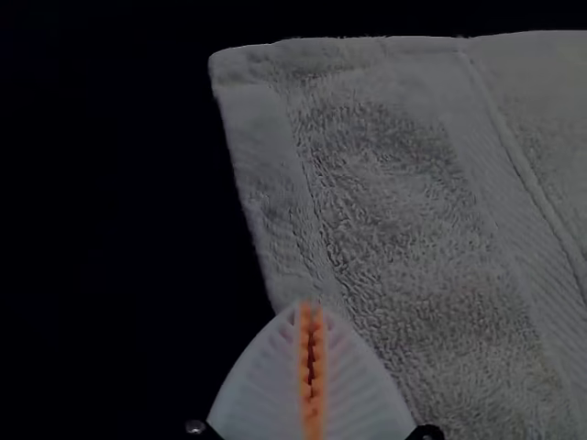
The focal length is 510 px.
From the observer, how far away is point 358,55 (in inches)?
6.21

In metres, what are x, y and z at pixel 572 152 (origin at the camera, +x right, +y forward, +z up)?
(0.090, 0.155, 0.027)

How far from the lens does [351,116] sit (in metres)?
0.14

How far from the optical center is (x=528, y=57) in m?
0.17

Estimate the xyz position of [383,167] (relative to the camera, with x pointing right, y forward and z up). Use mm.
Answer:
(18, 136, 17)

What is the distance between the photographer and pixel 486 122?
0.15m

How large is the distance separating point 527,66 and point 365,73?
0.07 meters

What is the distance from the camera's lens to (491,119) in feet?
0.51

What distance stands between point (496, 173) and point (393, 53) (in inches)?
2.12

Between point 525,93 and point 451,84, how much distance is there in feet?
0.10

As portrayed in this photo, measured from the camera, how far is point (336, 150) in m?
0.14

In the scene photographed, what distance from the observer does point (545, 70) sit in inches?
6.82

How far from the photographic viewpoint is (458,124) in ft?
0.50

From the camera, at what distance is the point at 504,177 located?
5.71 inches

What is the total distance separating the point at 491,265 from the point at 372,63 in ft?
0.25

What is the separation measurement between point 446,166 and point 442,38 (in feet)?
0.20

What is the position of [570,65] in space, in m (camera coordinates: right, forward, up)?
(0.108, 0.178, 0.069)
